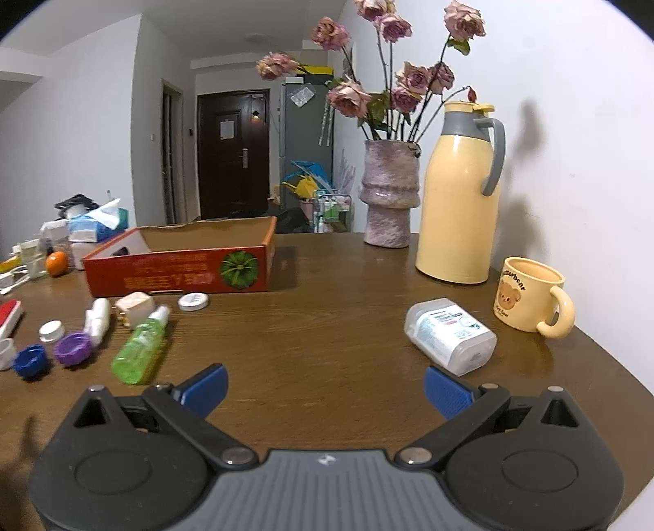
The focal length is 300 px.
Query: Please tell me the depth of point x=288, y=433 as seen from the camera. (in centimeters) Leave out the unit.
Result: 21.9
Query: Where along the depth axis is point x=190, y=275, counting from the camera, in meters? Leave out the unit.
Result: 0.421
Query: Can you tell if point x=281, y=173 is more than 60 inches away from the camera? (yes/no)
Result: yes
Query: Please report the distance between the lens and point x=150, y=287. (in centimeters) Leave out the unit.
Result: 42.1
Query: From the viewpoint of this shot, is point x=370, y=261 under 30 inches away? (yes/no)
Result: yes
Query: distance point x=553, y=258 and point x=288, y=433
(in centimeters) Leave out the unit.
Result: 54.7
